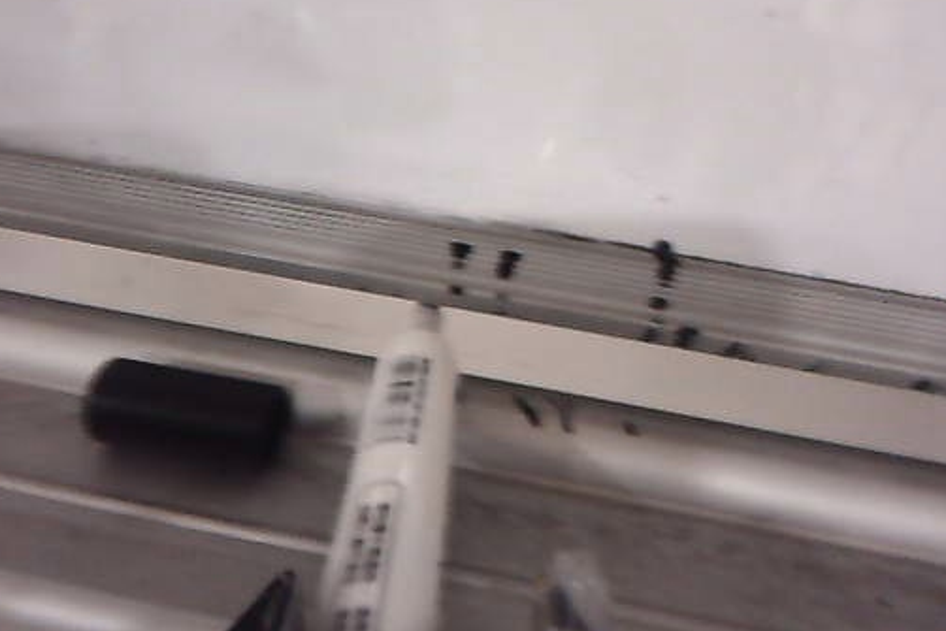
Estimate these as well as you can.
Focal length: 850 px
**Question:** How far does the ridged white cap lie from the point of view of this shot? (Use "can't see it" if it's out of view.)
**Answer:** can't see it

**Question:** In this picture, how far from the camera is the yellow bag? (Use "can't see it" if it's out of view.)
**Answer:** can't see it

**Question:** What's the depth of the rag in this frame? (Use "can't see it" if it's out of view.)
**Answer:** can't see it

